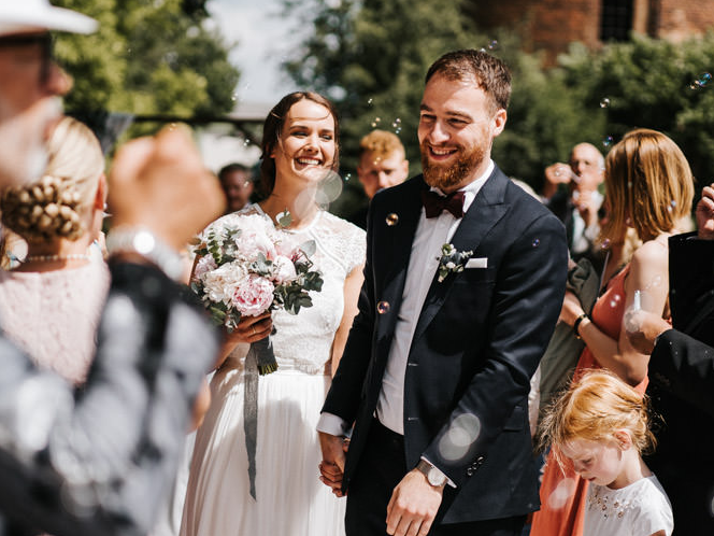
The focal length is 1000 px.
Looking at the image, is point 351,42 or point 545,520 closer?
point 545,520

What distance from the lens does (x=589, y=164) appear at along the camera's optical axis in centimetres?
711

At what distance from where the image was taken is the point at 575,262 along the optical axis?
653 centimetres

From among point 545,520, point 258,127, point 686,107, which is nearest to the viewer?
point 545,520

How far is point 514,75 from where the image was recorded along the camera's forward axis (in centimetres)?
2973

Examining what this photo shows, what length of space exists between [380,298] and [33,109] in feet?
7.55

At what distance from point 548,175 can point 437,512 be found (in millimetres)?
5778

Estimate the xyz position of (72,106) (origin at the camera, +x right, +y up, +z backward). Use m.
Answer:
(-6.26, 3.56, -21.95)

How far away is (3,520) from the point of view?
1465 millimetres

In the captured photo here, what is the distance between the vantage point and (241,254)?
3.98 meters

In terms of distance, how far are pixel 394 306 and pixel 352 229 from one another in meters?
1.20

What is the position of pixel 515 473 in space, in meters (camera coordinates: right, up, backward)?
(0.54, -0.70, -3.46)

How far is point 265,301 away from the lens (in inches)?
152

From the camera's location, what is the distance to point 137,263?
1.43 m

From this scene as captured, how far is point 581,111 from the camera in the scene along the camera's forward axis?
3005 cm

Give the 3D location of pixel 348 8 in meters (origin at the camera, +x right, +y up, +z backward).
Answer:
(-0.26, 8.28, -32.08)

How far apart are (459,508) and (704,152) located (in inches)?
1004

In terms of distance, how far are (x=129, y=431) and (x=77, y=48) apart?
67.6 ft

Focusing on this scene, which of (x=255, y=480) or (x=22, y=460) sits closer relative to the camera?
(x=22, y=460)

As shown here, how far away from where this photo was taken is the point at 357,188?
26.1 metres

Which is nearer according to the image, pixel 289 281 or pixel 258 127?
pixel 289 281

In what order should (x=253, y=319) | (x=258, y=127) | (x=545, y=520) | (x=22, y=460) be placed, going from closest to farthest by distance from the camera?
1. (x=22, y=460)
2. (x=253, y=319)
3. (x=545, y=520)
4. (x=258, y=127)

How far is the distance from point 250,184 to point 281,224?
424 cm
